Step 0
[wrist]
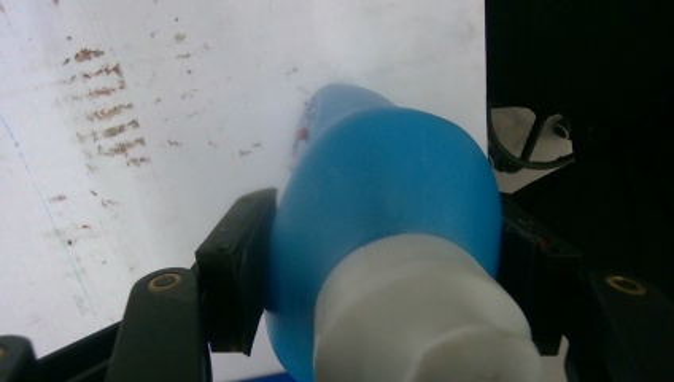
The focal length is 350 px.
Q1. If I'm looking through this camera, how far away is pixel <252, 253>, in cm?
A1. 8.2 centimetres.

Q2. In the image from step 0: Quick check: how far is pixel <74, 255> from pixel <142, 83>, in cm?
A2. 13.4 centimetres.

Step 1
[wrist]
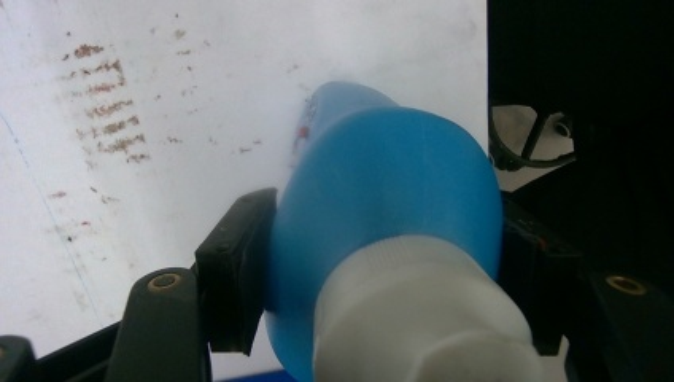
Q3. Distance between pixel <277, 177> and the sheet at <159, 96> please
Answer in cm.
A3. 9.4 centimetres.

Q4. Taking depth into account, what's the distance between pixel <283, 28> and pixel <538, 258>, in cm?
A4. 21.2 centimetres.

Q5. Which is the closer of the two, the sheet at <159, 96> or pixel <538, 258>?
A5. Pixel <538, 258>.

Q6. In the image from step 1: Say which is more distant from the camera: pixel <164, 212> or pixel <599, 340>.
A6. Pixel <164, 212>.

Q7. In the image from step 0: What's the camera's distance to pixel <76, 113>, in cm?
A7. 22.3 centimetres.

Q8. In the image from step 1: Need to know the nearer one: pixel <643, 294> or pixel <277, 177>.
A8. Pixel <643, 294>.

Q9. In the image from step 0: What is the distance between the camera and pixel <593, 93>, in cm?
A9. 37.6 centimetres.

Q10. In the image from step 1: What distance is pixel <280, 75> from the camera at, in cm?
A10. 23.5 centimetres.

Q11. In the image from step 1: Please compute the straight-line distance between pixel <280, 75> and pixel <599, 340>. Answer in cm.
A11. 22.1 centimetres.

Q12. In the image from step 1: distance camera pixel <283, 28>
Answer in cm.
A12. 22.9 centimetres.

